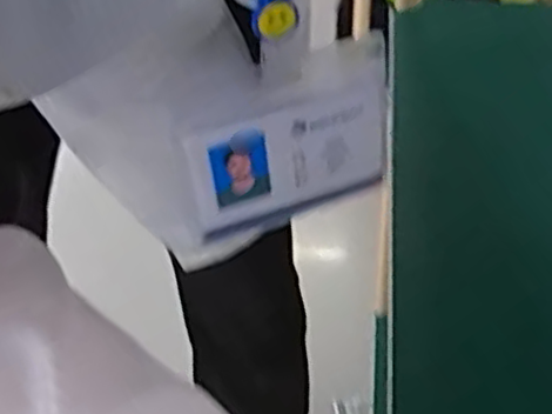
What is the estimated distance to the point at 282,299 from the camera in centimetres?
84.0

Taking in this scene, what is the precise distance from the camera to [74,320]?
13.70 inches

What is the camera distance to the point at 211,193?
35.4 centimetres

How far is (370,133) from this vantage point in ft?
1.201

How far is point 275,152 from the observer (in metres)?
0.352

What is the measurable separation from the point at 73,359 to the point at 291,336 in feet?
1.723

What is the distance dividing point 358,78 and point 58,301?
0.162 meters

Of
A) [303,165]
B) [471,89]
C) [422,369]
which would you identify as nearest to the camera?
[303,165]

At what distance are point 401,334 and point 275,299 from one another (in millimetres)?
362

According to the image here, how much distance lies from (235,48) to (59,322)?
0.136 m

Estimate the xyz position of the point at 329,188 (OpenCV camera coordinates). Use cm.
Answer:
(2.5, -0.9, 37.8)

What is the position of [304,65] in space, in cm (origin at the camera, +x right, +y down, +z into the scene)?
(1.2, -5.8, 32.6)

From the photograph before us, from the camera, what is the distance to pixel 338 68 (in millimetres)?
337

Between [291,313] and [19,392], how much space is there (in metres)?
0.534

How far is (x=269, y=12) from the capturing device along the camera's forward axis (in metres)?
0.307

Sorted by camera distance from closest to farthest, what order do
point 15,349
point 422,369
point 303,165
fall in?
1. point 15,349
2. point 303,165
3. point 422,369

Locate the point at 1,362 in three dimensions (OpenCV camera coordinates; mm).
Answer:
(-107, 61, 319)

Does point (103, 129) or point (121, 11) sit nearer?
point (121, 11)

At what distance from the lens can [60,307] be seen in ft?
1.145

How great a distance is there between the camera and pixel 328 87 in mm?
340

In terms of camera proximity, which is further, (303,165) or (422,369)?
(422,369)

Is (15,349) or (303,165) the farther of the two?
(303,165)

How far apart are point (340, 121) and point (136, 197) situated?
31.9cm
